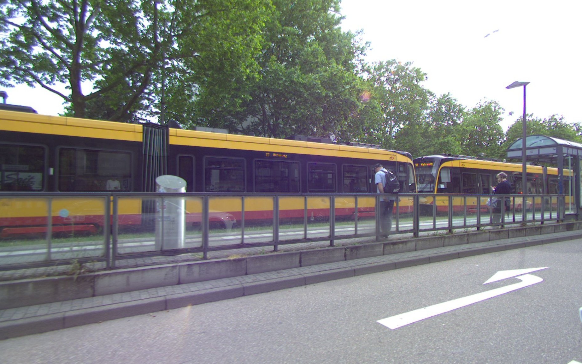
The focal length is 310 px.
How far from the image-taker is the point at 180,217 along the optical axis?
183 inches

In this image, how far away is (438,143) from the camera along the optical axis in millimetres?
43263

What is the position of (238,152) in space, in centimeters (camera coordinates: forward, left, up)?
(1105, 185, 99)

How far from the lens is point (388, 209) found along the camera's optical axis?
6874 millimetres

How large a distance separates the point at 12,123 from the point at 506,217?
1375 cm

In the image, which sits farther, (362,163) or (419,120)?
(419,120)

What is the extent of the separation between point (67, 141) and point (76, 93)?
10.5 m

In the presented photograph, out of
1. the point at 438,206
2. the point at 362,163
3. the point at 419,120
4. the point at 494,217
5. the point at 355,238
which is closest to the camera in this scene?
the point at 355,238

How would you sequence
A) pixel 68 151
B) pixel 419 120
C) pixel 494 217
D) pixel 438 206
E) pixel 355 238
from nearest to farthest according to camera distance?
pixel 355 238
pixel 494 217
pixel 68 151
pixel 438 206
pixel 419 120

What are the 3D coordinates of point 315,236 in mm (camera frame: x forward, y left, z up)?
(5930, -475, -999)

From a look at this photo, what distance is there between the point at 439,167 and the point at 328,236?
46.2ft

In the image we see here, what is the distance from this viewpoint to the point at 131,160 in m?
11.4

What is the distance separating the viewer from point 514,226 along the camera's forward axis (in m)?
9.14

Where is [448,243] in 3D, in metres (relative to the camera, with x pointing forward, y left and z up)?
(7.07, -3.61, -1.36)

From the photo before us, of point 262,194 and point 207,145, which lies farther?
point 262,194

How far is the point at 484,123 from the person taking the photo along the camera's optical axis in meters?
67.3

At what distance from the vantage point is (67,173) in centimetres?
1054

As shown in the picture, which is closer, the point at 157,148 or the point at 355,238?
the point at 355,238

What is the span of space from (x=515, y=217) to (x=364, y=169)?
6.11m

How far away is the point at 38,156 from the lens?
324 inches

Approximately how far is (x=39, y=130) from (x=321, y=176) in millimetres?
10259

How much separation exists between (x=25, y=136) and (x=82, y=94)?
10.8 m

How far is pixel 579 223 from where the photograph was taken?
1164cm
